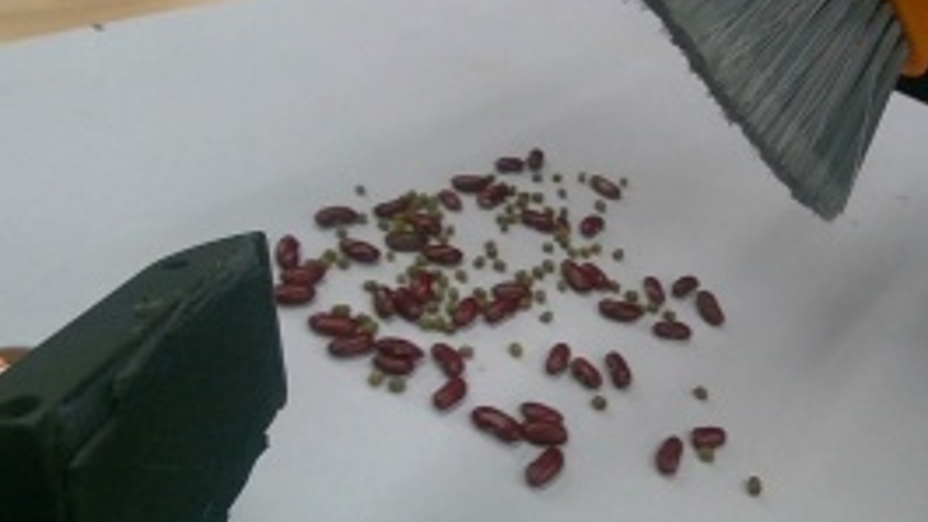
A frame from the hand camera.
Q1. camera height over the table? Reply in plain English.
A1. The camera is at 19.9 cm.

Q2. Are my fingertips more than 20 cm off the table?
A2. No.

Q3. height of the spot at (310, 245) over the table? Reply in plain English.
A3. Its height is 0.0 cm.

